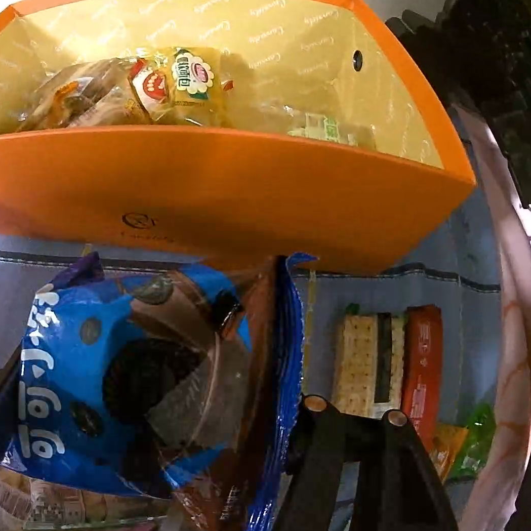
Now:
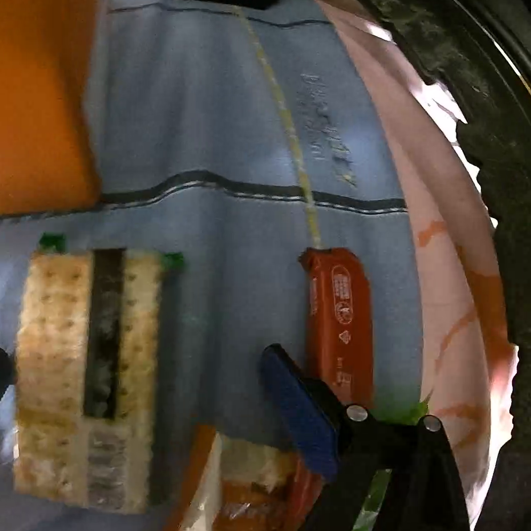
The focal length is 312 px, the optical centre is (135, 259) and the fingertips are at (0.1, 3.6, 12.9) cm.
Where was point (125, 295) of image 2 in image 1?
[391, 338]
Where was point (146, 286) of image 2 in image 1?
[400, 332]
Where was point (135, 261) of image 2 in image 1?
[395, 318]
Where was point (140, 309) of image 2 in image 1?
[398, 345]
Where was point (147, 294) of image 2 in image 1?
[400, 337]
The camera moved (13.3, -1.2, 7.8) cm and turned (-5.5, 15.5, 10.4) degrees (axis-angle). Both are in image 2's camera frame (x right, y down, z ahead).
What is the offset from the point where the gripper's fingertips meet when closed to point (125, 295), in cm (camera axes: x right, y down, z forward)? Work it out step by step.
Match in image 1: (391, 338)
Lens distortion: too large to triangulate
Depth ≈ 12.0 cm
Right of the camera = (x − centre x) × depth ÷ focal length = (125 − 135) × 12.0 ÷ 312 = -0.4 cm
Down from the camera = (y − centre y) × depth ÷ focal length = (295 − 259) × 12.0 ÷ 312 = 1.4 cm
From the fingertips = (right, down, depth) − fingertips = (-0.4, 1.4, 12.0) − (0.1, 3.6, 12.9) = (-0.5, -2.2, -0.9) cm
Between the fingers? no
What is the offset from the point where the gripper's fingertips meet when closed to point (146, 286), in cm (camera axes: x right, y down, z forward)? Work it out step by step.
Match in image 1: (400, 332)
Lens distortion: too large to triangulate
Depth ≈ 12.1 cm
Right of the camera = (x − centre x) × depth ÷ focal length = (146 − 135) × 12.1 ÷ 312 = 0.4 cm
Down from the camera = (y − centre y) × depth ÷ focal length = (286 − 259) × 12.1 ÷ 312 = 1.0 cm
From the fingertips = (right, down, depth) − fingertips = (0.4, 1.0, 12.1) − (0.1, 3.6, 12.9) = (0.3, -2.6, -0.8) cm
Between the fingers? no
